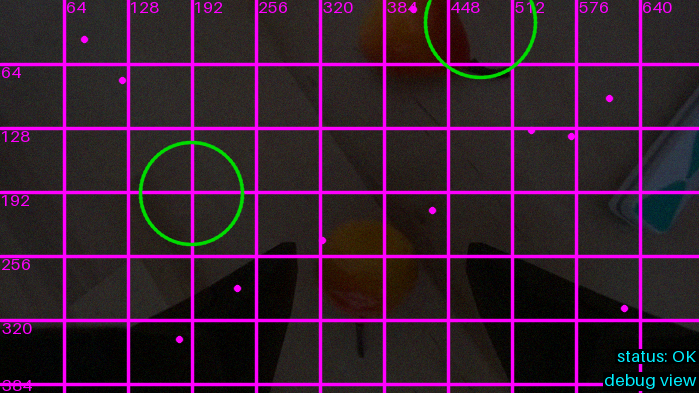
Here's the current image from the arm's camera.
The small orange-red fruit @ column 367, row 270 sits one centimetre from the gripper's fingertips.
